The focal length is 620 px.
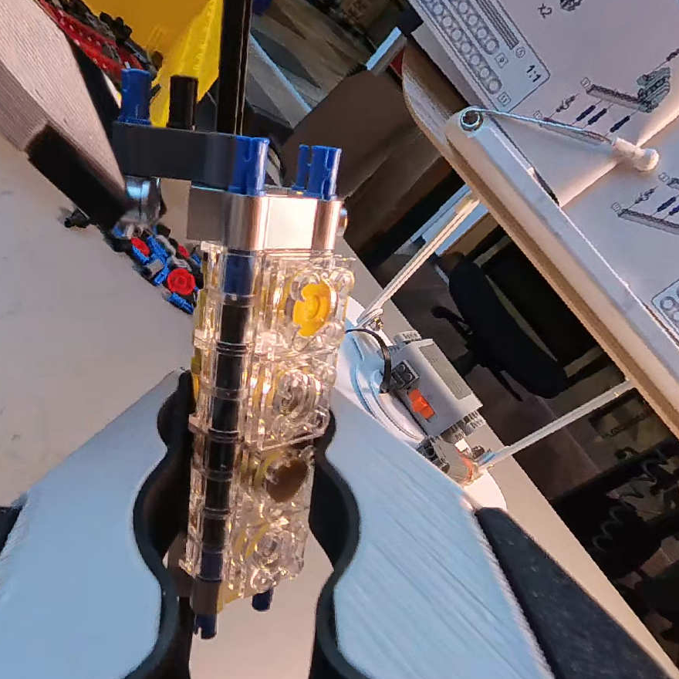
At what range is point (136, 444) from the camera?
103 millimetres

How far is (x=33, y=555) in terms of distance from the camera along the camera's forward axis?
77 mm

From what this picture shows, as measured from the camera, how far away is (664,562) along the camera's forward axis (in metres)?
2.669

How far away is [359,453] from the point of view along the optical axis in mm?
107

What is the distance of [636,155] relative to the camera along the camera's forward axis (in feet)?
1.188

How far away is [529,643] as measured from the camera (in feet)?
0.239

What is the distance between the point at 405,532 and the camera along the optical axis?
8.9 cm

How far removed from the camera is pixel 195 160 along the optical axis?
0.100 meters

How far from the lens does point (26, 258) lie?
0.927 feet
